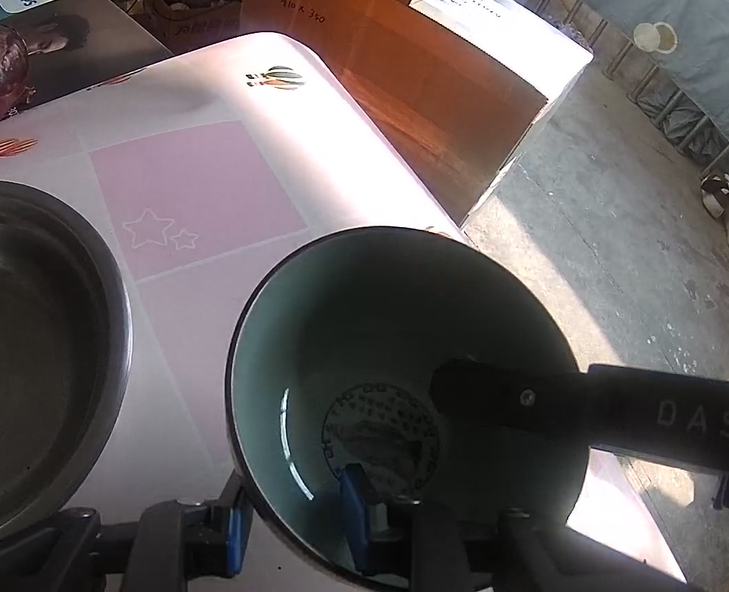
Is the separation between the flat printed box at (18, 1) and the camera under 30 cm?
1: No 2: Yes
1
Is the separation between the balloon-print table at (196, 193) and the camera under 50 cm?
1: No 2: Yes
2
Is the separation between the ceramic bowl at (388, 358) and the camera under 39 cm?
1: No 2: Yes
2
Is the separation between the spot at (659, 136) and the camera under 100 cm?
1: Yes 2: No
2
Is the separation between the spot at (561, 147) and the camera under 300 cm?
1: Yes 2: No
1
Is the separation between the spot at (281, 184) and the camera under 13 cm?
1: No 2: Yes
1
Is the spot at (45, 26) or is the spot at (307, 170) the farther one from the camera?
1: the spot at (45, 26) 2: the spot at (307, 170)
1
